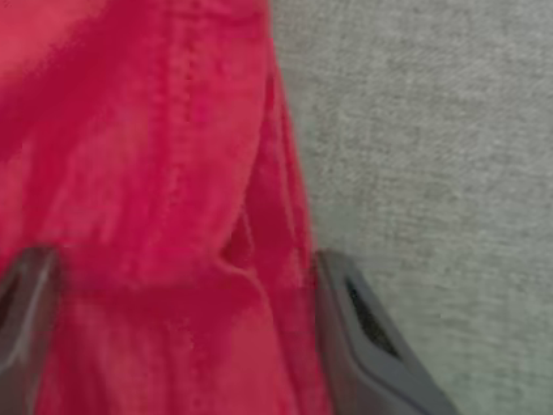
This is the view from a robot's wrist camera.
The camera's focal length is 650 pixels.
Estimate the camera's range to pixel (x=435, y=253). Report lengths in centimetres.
11.2 centimetres
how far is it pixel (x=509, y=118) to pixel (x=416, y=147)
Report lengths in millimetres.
18 millimetres
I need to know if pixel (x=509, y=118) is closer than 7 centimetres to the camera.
no
